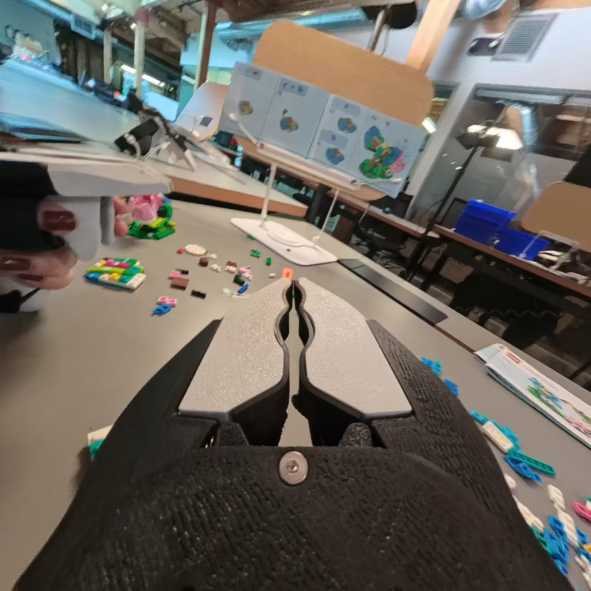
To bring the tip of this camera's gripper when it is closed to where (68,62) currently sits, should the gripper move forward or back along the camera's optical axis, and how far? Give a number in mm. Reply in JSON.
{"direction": "forward", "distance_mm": 4589}

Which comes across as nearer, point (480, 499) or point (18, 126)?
point (480, 499)

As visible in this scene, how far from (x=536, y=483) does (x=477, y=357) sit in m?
0.20

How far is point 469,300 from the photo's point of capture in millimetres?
1494

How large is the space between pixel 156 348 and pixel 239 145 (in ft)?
1.50

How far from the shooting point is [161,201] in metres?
0.34

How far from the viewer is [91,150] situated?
0.48m

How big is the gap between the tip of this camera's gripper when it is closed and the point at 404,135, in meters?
0.48

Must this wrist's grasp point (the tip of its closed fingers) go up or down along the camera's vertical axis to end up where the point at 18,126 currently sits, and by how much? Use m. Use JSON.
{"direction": "up", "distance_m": 0.253}

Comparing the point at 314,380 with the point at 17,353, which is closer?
the point at 314,380

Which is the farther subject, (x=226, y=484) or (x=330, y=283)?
(x=330, y=283)

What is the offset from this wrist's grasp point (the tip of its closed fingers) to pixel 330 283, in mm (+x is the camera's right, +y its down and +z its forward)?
(65, -15, 306)

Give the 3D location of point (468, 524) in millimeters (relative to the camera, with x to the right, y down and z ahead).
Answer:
(30, 39, 43)

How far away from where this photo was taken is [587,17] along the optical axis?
94.04 inches

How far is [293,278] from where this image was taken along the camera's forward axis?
1.351 feet

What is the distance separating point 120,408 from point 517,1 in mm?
4685

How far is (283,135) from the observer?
18.87 inches

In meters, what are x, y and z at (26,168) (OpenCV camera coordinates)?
(-0.130, -0.061, 0.119)

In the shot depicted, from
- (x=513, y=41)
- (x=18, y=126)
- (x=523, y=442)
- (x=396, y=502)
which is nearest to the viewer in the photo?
(x=396, y=502)

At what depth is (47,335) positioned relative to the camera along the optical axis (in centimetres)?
17.7

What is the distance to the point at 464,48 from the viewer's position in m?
3.07

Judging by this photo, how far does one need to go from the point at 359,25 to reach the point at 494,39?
5.576 ft

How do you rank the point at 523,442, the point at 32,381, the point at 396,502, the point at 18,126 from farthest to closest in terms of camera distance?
1. the point at 18,126
2. the point at 523,442
3. the point at 32,381
4. the point at 396,502

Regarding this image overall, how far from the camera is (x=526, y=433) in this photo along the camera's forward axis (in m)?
0.27

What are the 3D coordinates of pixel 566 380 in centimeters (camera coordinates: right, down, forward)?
(48.0, 15.0, 43.9)

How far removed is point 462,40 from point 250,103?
14.313 ft

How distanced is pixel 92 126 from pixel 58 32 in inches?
272.92
